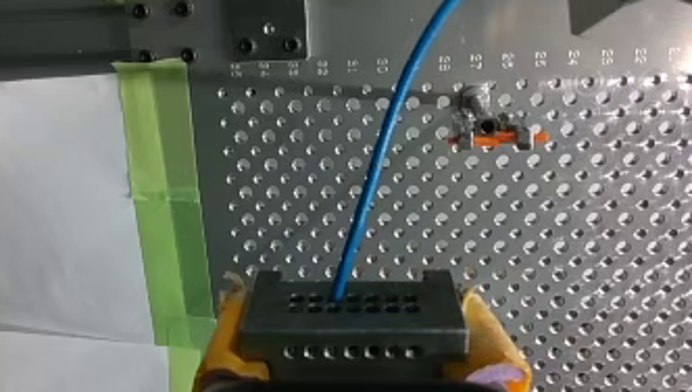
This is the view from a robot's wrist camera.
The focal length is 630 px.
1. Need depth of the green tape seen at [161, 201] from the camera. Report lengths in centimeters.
46.1
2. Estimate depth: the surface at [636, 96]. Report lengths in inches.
15.9
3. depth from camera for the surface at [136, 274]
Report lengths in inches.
18.8
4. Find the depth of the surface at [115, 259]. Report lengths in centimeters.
47.8
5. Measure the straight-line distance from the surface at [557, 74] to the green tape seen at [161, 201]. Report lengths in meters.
0.287
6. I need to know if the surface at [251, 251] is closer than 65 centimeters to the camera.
Yes
